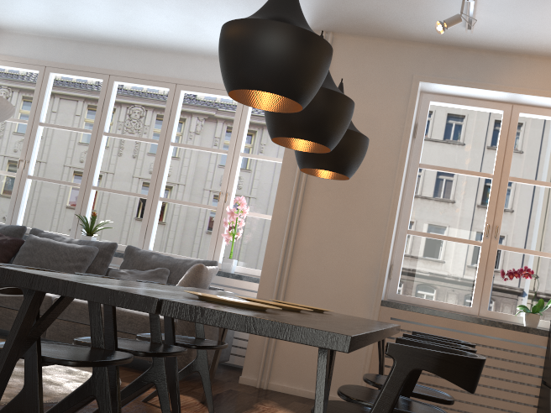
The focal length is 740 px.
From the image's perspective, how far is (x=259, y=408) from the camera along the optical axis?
464 cm

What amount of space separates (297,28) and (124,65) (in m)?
5.04

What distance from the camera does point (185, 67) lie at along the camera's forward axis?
711 centimetres

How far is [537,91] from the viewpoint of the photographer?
5419 mm

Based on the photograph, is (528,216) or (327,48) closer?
(327,48)

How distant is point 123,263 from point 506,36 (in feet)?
11.6

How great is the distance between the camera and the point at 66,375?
177 inches

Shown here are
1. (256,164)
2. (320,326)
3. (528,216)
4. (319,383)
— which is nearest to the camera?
(319,383)

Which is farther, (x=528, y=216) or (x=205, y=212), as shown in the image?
(x=205, y=212)

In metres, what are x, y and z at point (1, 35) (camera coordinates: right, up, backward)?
(-2.74, 1.71, -7.59)

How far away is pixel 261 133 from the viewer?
62943 mm

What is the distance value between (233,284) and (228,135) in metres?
57.8

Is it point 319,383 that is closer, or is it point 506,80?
point 319,383

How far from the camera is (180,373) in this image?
4178mm

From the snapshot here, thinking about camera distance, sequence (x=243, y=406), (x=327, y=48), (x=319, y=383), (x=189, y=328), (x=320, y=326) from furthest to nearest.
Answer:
(x=189, y=328) → (x=243, y=406) → (x=327, y=48) → (x=320, y=326) → (x=319, y=383)

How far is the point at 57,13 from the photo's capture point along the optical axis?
6704 millimetres

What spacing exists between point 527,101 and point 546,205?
48616 mm

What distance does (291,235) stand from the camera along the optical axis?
5.64 metres

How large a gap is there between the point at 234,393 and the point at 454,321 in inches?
65.1

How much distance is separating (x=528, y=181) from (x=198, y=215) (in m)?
58.2

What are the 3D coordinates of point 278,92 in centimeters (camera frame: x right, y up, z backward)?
(1, 39, -254)

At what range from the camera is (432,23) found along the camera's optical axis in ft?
17.2

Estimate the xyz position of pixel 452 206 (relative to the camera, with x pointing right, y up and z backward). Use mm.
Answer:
(13344, -35, -55609)
